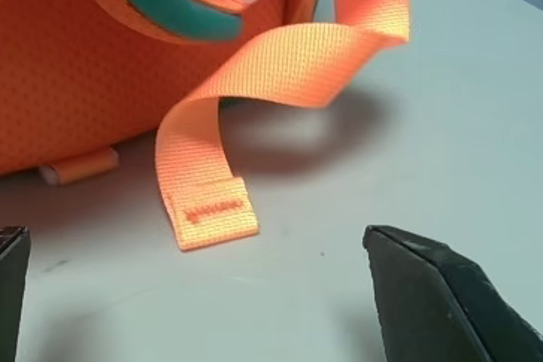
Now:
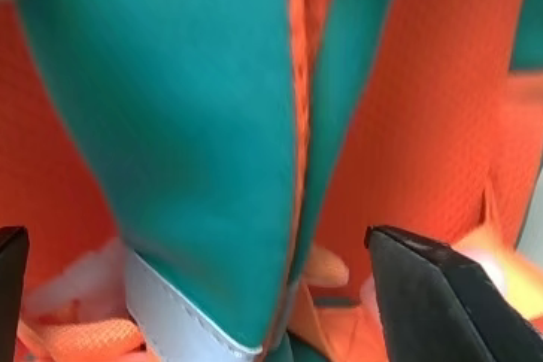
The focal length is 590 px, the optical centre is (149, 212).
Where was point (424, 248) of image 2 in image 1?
on the gripper
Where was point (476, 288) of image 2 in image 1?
on the gripper
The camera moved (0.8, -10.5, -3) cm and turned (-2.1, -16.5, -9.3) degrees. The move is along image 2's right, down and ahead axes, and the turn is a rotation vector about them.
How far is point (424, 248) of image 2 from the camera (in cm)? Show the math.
Same point in image 1: it moves with the camera, so can't triangulate
Estimated depth: about 10.4 cm
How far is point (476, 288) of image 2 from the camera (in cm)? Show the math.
Same point in image 1: it moves with the camera, so can't triangulate
Estimated depth: about 9.2 cm
